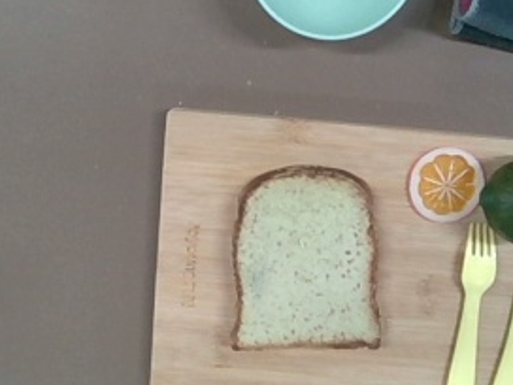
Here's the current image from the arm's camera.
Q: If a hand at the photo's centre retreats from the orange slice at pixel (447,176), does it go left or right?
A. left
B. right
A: A. left
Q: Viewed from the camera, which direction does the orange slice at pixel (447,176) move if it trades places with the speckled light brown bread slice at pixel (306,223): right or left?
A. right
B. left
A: B. left
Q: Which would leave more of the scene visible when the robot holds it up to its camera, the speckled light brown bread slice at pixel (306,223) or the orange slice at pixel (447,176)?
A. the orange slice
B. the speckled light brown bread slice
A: A. the orange slice
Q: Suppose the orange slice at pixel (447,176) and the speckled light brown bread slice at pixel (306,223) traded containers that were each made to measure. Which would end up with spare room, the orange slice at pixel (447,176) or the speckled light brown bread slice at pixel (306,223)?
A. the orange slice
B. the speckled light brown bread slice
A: A. the orange slice
